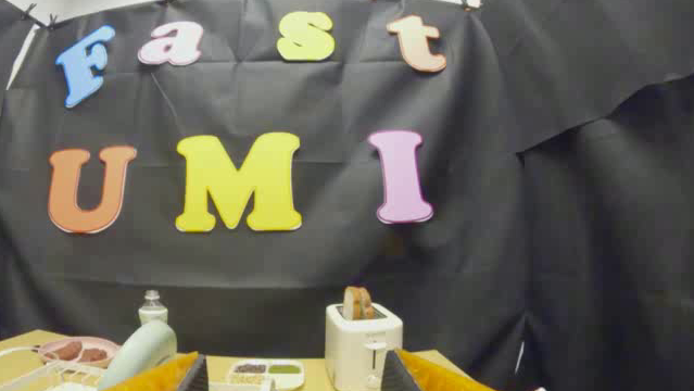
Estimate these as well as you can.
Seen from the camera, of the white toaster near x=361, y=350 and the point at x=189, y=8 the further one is the point at x=189, y=8.
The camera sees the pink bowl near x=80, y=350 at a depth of 22.1 inches.
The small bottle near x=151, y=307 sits 23.1 inches from the camera.
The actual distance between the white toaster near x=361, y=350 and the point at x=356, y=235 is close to 16.5 inches.
